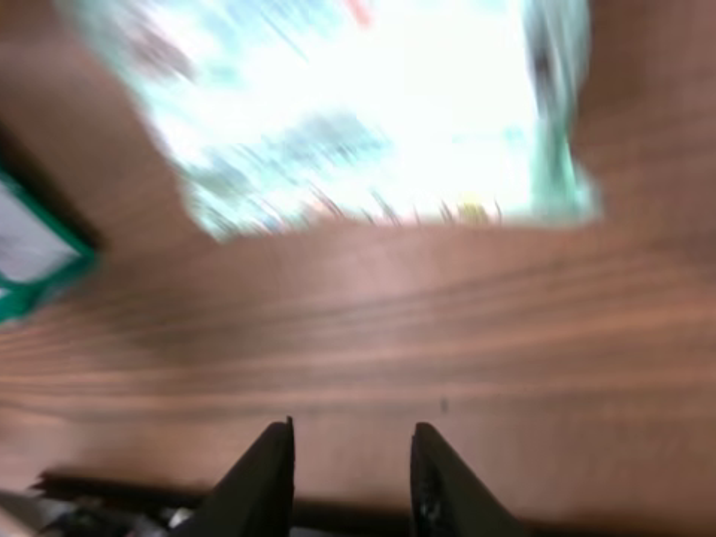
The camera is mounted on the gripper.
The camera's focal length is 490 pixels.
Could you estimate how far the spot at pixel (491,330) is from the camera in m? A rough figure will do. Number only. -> 0.16
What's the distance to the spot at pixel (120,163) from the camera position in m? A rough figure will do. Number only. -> 0.18
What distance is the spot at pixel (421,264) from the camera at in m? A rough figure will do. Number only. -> 0.16
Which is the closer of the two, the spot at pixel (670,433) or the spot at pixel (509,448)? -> spot at pixel (670,433)
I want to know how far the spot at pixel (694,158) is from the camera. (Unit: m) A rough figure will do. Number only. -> 0.11
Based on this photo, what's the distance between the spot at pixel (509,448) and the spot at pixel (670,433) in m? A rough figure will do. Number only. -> 0.06
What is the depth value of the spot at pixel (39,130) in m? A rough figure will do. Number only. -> 0.18
